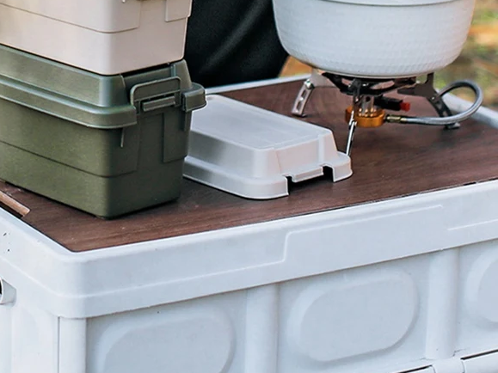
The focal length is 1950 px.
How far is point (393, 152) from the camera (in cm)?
182.4
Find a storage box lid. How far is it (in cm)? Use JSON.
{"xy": [83, 88], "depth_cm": 162.0}
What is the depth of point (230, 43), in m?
2.074
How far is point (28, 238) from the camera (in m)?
1.590
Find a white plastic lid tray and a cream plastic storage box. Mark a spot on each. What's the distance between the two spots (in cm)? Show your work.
White plastic lid tray: pixel (258, 149), depth ≈ 169.3 cm
Cream plastic storage box: pixel (89, 4), depth ≈ 159.4 cm
Gap across the image ≈ 18.6 cm
Depth gap = 169.3 - 159.4 = 9.9 cm
Straight-line distance = sqrt(gap across the image^2 + depth gap^2) = sqrt(18.6^2 + 9.9^2) = 21.1 cm
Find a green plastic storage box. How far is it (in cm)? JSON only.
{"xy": [87, 130], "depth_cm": 162.2}
